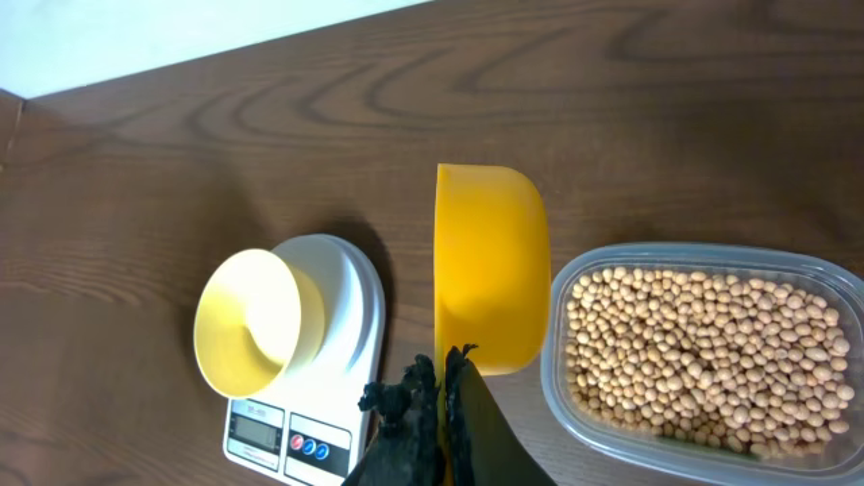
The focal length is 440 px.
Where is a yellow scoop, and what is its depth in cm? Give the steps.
Pixel: (493, 274)
Edge pixels: (492, 166), (492, 374)
Apparent size = 374 - 166 = 208 px
Actual size ≈ 5.5 cm
Distance = focal length * actual size / apparent size = 440 * 5.5 / 208 = 11.6 cm
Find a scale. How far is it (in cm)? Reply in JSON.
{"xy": [299, 427], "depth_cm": 38.0}
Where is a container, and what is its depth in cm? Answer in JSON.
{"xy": [685, 459], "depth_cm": 22.1}
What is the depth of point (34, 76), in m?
0.74
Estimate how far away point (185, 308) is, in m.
0.51
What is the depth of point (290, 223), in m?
0.47
